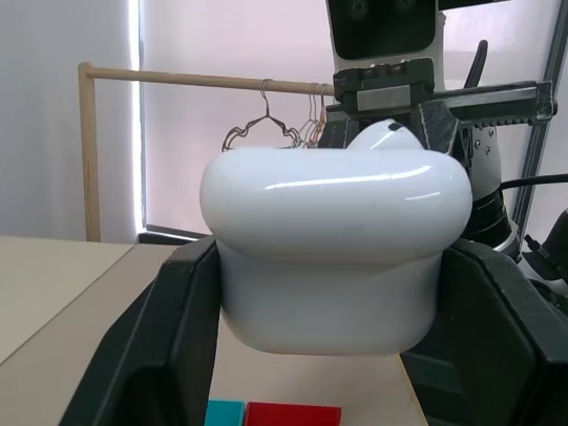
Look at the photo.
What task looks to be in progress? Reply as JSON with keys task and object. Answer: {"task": "holding an object in the gripper", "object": "glossy white rounded item"}
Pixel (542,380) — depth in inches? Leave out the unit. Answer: 2.3
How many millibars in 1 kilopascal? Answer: 10 millibars
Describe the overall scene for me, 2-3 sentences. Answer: A glossy white rounded object with a seam near its middle is held between two black gripper fingers above a light tabletop. Another robot arm with a black gripper is behind it, and a wooden rack with a few hangers stands in front of a pale, backlit window covering. A red block and a teal block are partly visible at the bottom edge.
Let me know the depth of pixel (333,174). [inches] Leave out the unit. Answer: 3.1
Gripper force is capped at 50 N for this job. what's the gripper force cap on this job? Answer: 50 N
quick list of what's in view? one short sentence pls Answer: A glossy white rounded object, black gripper fingers, another robot arm, a wooden rack with hangers, a light tabletop, and red and teal blocks.
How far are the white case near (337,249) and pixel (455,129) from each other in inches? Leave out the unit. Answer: 2.8
